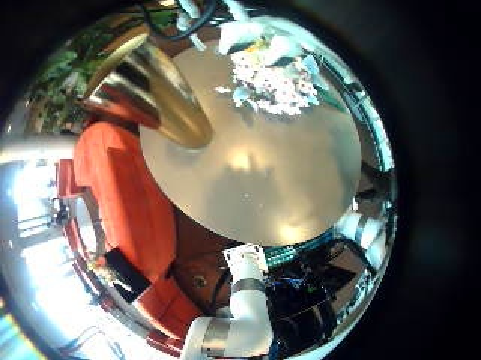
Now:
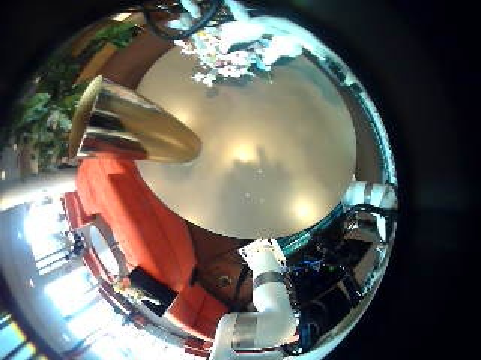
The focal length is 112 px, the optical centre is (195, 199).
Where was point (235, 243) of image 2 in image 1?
[218, 245]
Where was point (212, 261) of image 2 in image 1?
[191, 259]
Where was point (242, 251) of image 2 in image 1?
[227, 252]
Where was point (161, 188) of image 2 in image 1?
[160, 170]
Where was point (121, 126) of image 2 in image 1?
[146, 85]
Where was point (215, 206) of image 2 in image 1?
[211, 200]
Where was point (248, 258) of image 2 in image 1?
[232, 261]
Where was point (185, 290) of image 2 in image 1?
[159, 282]
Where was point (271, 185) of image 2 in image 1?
[270, 192]
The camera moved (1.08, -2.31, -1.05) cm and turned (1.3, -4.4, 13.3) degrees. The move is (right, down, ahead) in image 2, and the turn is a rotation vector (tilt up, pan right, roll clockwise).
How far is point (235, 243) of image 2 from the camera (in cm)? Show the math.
Same point in image 1: (218, 245)
Lens distortion: small
Corrected for the turn = (218, 245) rotated by (-1.3, 4.4, -13.3) degrees = (238, 241)
Parallax in x = 238 - 235 = 3 px, too small to triangulate
Estimated depth ≈ 112.7 cm
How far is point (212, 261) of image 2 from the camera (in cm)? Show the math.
Same point in image 1: (191, 259)
Lens distortion: too large to triangulate
Estimated depth ≈ 125.9 cm
